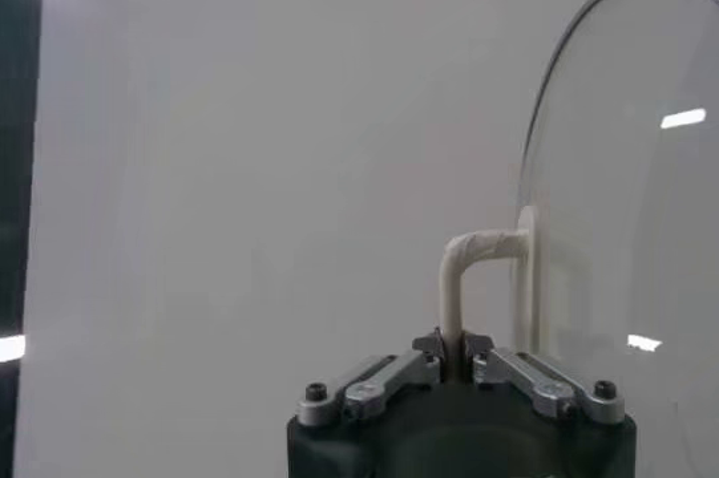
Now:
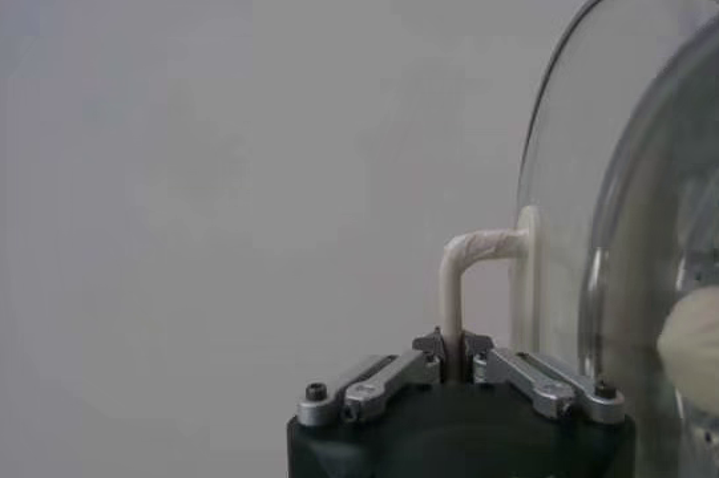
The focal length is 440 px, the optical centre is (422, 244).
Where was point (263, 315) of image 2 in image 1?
[450, 128]
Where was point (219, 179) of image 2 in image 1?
[404, 12]
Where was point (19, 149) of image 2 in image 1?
[250, 19]
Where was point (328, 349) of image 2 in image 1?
[512, 153]
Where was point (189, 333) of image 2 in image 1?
[387, 151]
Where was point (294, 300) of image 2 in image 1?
[477, 111]
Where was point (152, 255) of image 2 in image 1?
[352, 89]
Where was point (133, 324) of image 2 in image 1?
[342, 148]
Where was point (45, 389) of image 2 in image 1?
[283, 203]
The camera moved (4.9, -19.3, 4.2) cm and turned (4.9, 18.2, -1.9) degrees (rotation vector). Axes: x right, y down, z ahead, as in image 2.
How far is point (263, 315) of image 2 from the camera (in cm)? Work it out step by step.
Same point in image 1: (450, 128)
Lens distortion: small
With the camera's turn undone = (450, 128) rotated by (-4.9, -18.2, 1.9) degrees = (312, 164)
Disparity in y = 164 - 315 = -151 px
Pixels from centre = 164 - 244 = -80 px
Depth = (focal length * move down - pixels from centre * move ahead) / disparity = (440 * (-19.3) - (-80) * 4.2) / (-151) = (-8492 - (-336)) / (-151) = -8156 / (-151) = 54.0 cm
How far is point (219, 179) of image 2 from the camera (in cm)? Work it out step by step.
Same point in image 1: (404, 12)
Lens distortion: small
With the camera's turn undone = (404, 12) rotated by (-4.9, -18.2, 1.9) degrees = (269, 43)
Disparity in y = 43 - 179 = -136 px
Pixels from centre = 43 - 244 = -201 px
Depth = (focal length * move down - pixels from centre * move ahead) / disparity = (440 * (-19.3) - (-201) * 4.2) / (-136) = (-8492 - (-844.2)) / (-136) = -7647.8 / (-136) = 56.2 cm
